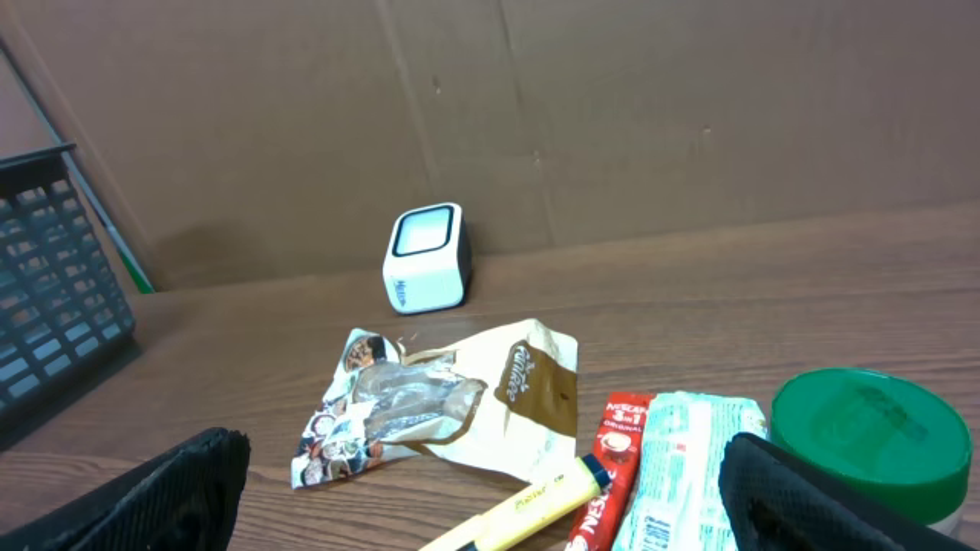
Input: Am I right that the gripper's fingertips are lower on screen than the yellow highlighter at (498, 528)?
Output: No.
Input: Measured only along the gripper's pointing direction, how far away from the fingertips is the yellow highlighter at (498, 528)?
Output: 11.7 centimeters forward.
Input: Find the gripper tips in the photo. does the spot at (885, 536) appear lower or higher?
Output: Lower.
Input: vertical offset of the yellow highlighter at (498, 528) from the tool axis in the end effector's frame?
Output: 16.9 centimeters down.
